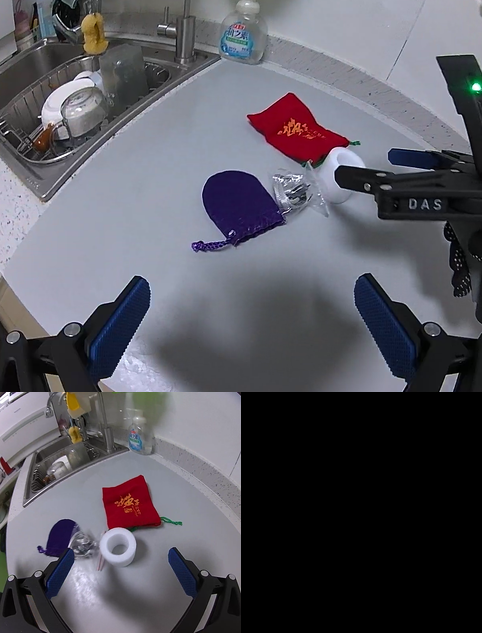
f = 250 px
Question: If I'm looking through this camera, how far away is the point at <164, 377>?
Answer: 13.7 cm

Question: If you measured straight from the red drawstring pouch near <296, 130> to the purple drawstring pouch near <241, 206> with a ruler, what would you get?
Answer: 14.3 cm

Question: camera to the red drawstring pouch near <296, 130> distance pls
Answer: 30.4 cm

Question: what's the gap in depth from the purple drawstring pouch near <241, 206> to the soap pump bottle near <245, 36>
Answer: 15.1 cm

